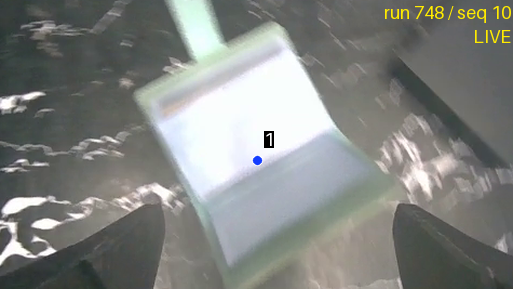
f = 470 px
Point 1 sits 5 inches from the gripper's fingertips.
